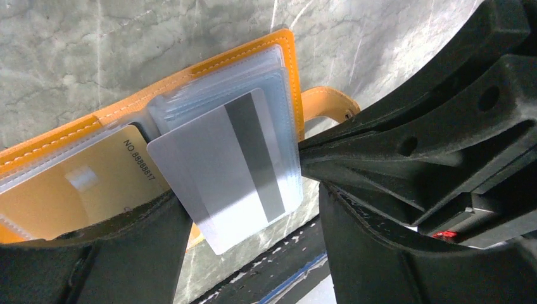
The lateral shift required before the jaws line up with the gold card is 61 millimeters to the left.
